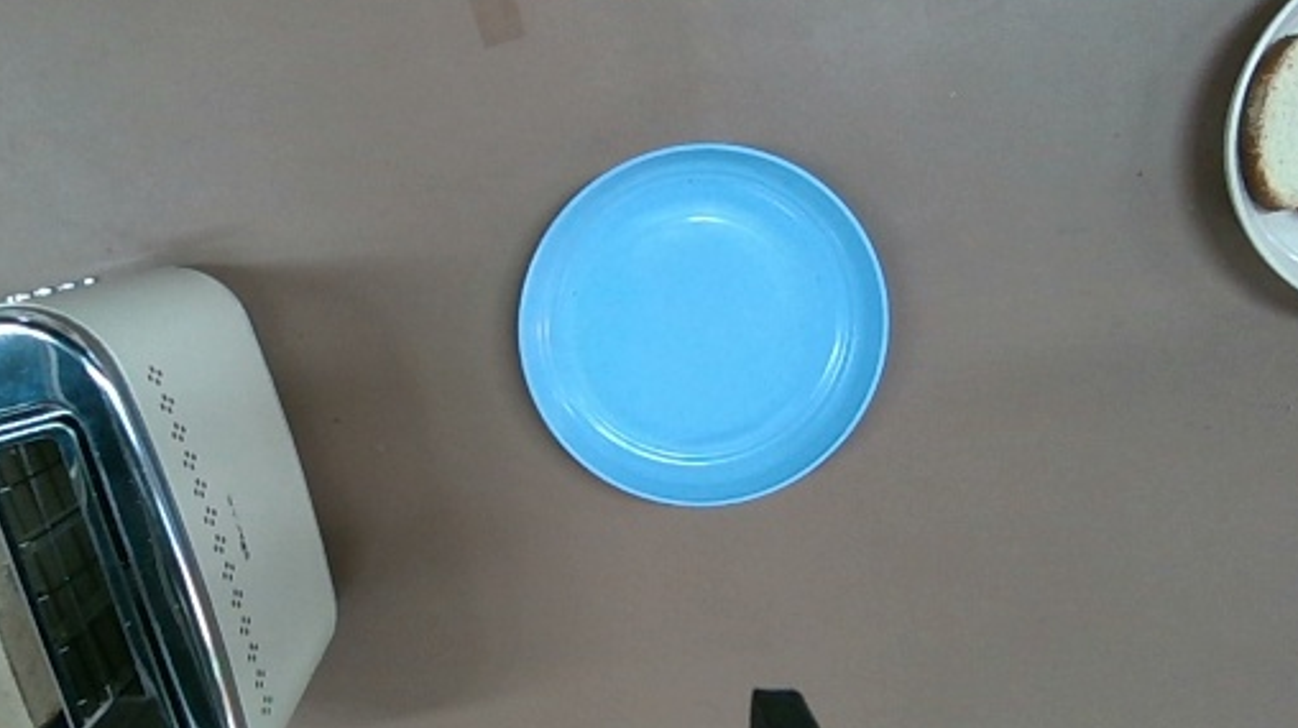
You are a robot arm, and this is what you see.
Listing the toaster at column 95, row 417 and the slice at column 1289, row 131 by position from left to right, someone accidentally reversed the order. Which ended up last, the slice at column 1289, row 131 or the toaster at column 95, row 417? the toaster
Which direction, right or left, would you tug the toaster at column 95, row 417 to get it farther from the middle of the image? left
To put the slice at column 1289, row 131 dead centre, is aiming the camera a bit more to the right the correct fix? yes
